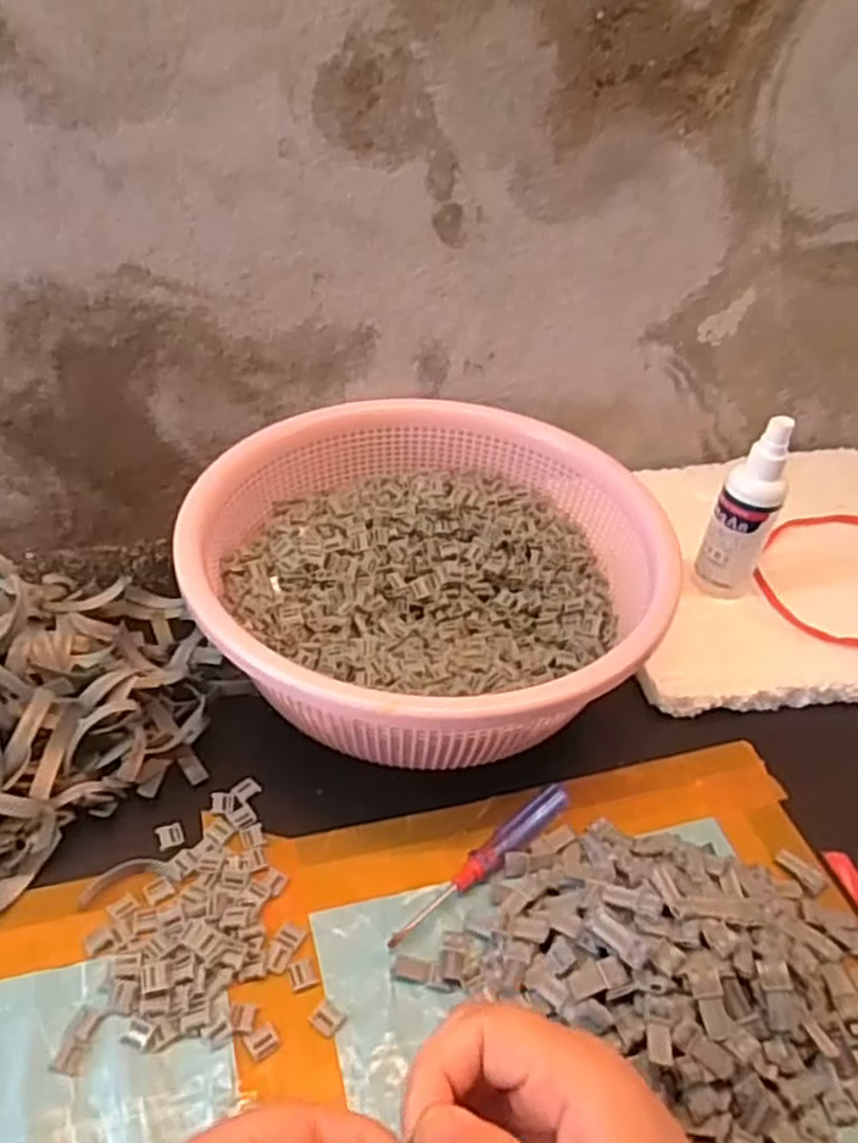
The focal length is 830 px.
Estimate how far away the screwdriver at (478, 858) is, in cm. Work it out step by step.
Edges: (388, 946), (566, 789)
Actual size parallel to the image plane ≈ 11.9 cm
Apparent size = √((566 - 388)² + (946 - 789)²) = 237 px
Depth = focal length · actual size / apparent size = 830 · 11.9 / 237 = 41.7 cm
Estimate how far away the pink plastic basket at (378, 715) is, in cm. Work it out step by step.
Edges: (175, 576), (682, 576)
Actual size parallel to the image plane ≈ 30.6 cm
Apparent size = 682 - 175 = 507 px
Depth = focal length · actual size / apparent size = 830 · 30.6 / 507 = 50.1 cm
